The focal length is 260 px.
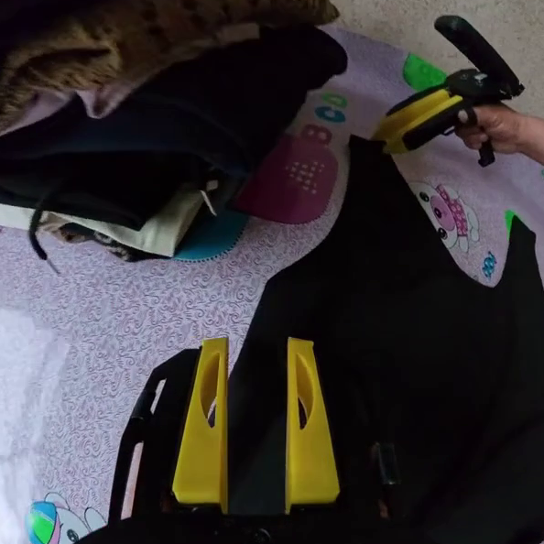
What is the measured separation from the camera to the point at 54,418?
163mm

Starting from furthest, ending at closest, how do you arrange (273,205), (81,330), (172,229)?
(273,205)
(81,330)
(172,229)

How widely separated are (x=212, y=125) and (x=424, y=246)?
26.1 centimetres

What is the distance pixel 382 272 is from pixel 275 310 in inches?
4.52

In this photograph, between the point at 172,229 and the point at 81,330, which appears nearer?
the point at 172,229

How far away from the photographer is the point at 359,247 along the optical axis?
25.7cm

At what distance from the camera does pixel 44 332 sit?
0.647 ft

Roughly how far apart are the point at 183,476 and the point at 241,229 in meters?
0.23

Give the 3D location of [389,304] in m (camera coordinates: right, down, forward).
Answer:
(0.113, 0.027, 0.234)

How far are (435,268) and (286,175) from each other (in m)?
0.19

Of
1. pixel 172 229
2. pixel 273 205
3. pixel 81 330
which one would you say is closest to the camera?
pixel 172 229

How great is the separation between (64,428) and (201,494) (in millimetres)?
224

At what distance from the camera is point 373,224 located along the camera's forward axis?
272mm

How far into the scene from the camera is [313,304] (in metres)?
0.23

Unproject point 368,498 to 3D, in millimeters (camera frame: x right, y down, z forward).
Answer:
(27, 57, 47)

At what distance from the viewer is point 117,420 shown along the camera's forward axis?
0.17 metres

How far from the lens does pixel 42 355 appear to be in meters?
0.19

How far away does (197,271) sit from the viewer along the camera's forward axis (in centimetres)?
23.3

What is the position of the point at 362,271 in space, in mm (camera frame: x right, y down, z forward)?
(87, -3, 245)

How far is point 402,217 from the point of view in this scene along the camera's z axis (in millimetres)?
283

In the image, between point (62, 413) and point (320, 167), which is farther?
point (320, 167)

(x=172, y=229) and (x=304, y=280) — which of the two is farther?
(x=304, y=280)

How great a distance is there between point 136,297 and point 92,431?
0.430 ft
